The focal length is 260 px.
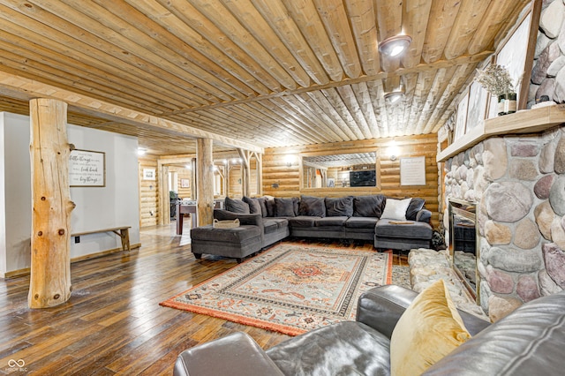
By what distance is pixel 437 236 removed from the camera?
4602 millimetres

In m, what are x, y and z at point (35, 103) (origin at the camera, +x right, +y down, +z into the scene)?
(-2.61, -0.89, 2.73)

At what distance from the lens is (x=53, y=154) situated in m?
2.74

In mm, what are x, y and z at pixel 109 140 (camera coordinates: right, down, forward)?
(-3224, -878, 4801)

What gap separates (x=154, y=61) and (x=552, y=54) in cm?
305

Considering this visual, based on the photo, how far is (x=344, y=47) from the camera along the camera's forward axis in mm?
2312

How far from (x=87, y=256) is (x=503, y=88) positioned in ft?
19.1

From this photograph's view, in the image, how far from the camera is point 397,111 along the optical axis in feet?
14.2

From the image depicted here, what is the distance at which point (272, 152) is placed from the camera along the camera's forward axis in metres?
7.70

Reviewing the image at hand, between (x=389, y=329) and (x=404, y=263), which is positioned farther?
(x=404, y=263)

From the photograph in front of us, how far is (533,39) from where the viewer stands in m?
1.67

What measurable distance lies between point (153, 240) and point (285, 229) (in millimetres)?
3117

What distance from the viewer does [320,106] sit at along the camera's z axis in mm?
3979

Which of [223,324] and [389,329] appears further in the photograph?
[223,324]

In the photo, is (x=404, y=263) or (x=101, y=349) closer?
(x=101, y=349)

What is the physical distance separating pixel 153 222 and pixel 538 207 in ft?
30.2

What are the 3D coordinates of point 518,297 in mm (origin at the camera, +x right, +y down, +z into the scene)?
(1634, 754, 1787)

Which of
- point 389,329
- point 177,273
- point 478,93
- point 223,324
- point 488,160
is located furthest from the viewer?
point 177,273

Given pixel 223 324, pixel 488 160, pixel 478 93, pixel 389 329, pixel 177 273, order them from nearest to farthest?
1. pixel 389 329
2. pixel 488 160
3. pixel 223 324
4. pixel 478 93
5. pixel 177 273

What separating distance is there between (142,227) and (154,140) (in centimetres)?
320

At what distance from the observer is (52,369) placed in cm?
173

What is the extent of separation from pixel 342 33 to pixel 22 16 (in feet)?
7.85

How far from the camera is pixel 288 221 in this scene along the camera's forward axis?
5.68 metres
